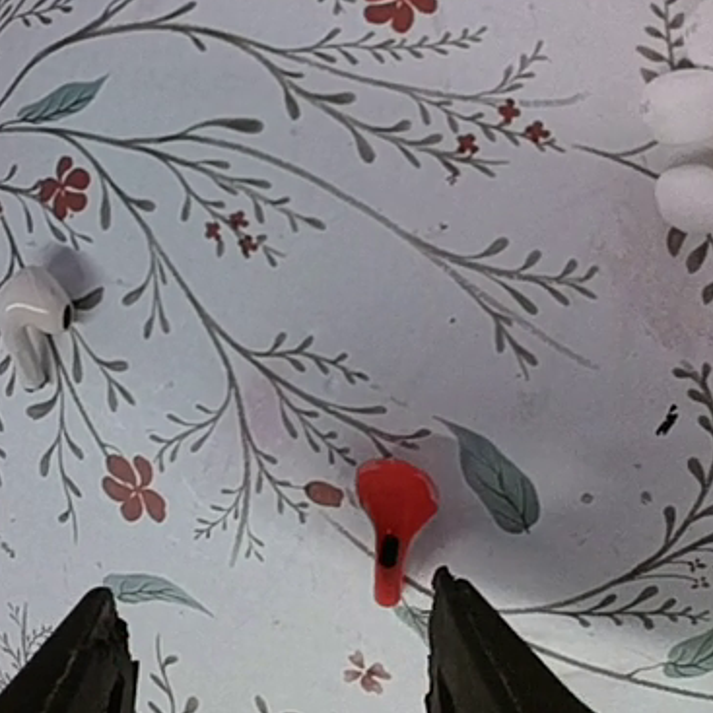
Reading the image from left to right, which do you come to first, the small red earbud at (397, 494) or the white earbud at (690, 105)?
The small red earbud.
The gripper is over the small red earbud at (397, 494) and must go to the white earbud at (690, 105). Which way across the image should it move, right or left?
Right.
